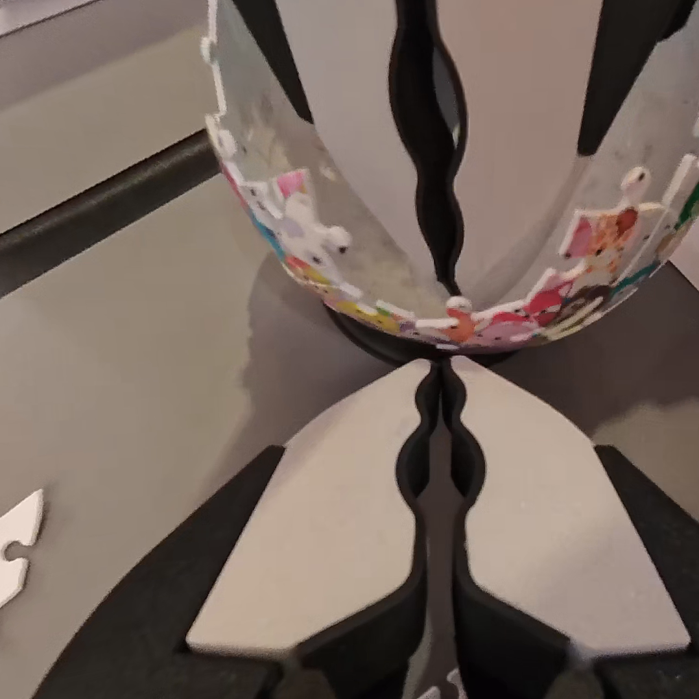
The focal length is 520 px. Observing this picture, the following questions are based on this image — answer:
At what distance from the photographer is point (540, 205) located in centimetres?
9.9

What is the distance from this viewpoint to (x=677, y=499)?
6.13 inches

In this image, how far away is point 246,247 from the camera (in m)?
0.209

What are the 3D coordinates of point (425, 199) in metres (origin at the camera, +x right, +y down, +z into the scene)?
(0.019, -0.032, 0.116)

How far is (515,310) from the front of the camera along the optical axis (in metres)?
0.112

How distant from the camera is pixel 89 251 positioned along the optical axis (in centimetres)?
20.9

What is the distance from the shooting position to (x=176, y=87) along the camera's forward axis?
24.9 centimetres

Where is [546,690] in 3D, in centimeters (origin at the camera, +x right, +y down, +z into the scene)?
(2.6, 4.5, 6.1)

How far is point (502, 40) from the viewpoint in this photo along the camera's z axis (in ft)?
0.280

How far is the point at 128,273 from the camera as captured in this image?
0.204 metres

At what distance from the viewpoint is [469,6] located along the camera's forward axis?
85 mm
